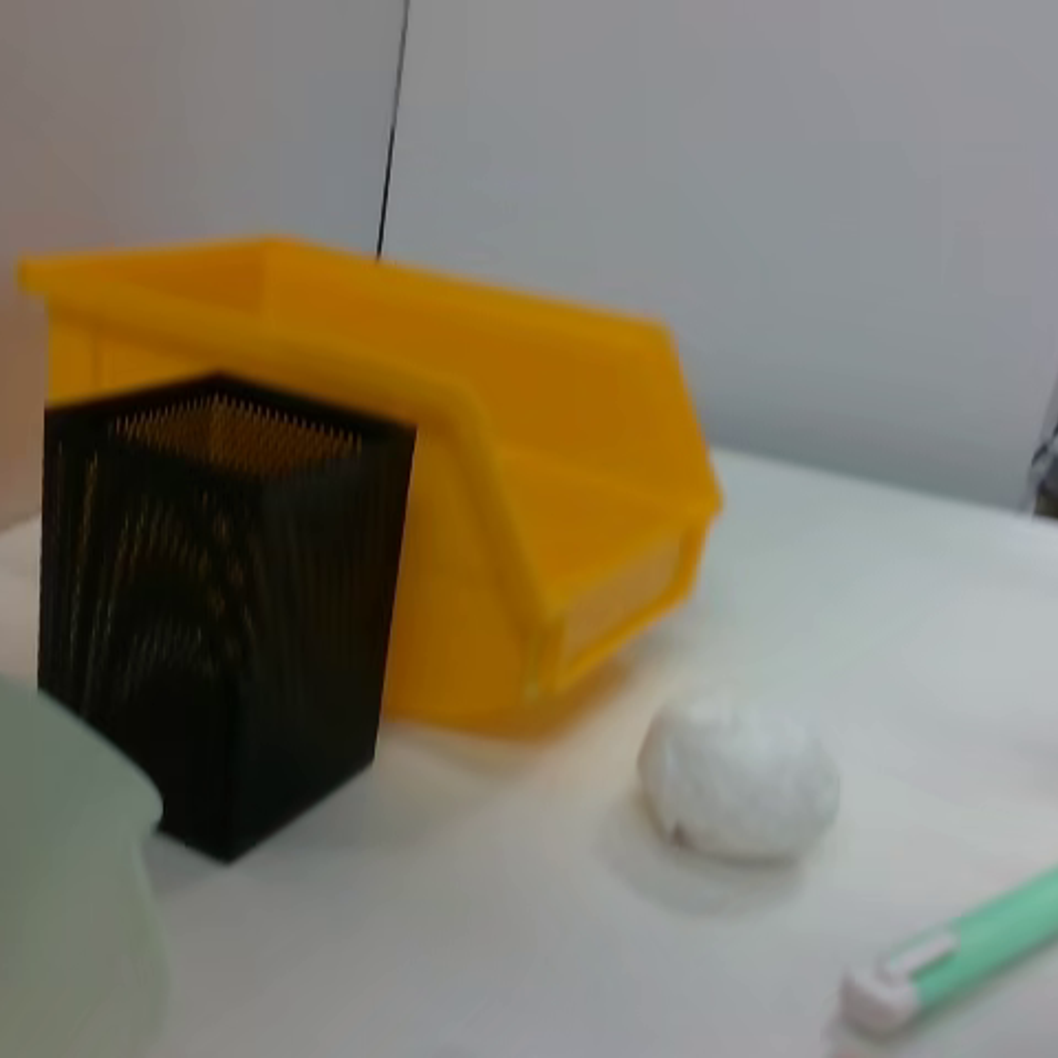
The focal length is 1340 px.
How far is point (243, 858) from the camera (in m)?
0.35
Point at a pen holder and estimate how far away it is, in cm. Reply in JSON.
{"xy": [221, 607], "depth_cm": 32.8}
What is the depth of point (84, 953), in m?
0.25
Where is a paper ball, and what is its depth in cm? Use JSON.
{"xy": [737, 776], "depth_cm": 36.2}
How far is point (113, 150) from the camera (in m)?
0.55
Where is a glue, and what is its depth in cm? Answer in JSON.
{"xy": [979, 951], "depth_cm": 33.4}
